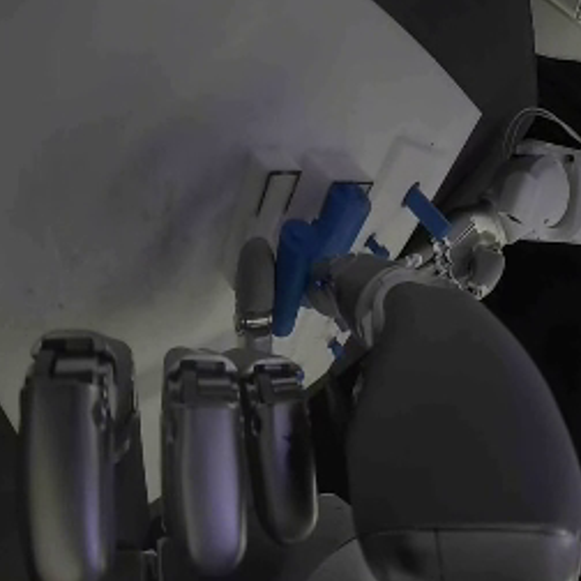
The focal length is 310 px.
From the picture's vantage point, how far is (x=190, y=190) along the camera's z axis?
114 mm

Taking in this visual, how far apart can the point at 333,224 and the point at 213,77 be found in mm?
80

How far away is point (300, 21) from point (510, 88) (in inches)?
14.05

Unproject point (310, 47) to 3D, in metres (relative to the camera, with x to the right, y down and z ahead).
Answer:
(0.007, -0.077, 0.110)

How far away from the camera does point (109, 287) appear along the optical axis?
4.38 inches

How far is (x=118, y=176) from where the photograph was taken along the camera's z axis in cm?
9.0

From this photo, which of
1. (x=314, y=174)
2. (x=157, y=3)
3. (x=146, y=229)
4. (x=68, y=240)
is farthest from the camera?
(x=314, y=174)

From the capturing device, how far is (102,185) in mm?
88

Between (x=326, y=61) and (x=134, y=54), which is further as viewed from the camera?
(x=326, y=61)

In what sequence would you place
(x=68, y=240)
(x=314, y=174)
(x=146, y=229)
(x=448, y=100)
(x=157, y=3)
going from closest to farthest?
(x=157, y=3) < (x=68, y=240) < (x=146, y=229) < (x=314, y=174) < (x=448, y=100)

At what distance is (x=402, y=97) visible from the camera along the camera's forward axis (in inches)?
6.68

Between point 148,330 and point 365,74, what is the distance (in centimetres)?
14.7

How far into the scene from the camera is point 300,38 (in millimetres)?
104

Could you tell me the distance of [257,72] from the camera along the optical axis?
0.103 metres

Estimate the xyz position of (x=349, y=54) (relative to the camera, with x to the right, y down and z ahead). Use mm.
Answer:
(25, -86, 124)

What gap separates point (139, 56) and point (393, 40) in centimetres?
12.2

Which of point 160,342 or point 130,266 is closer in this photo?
point 130,266

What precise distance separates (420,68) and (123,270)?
0.603 ft

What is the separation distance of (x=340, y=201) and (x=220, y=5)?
8.9 centimetres

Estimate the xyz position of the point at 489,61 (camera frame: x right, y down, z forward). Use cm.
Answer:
(17.6, -17.1, 21.8)

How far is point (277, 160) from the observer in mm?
127

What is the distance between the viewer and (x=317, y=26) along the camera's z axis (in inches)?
4.15

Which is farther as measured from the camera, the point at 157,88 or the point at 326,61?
the point at 326,61
